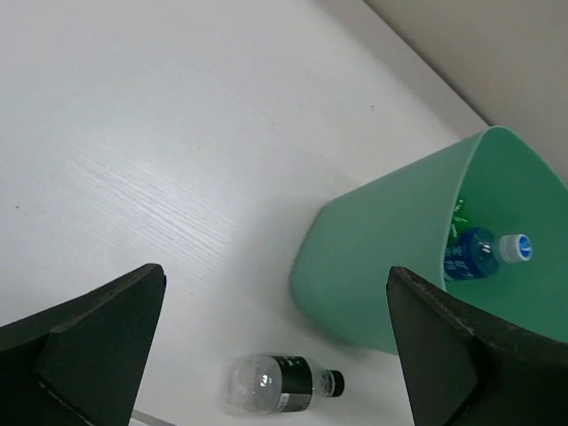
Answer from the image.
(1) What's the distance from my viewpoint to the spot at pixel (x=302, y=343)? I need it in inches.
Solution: Maybe 20.3 in.
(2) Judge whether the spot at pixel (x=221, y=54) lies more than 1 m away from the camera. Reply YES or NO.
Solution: NO.
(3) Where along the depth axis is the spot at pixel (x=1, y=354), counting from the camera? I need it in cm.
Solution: Looks like 6.7 cm.
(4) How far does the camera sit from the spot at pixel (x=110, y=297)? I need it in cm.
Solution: Roughly 10.8 cm from the viewpoint.
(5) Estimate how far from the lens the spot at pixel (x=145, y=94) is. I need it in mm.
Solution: Depth: 474 mm.
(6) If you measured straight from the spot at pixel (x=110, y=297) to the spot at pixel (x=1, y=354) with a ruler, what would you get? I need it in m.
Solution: Just about 0.040 m.
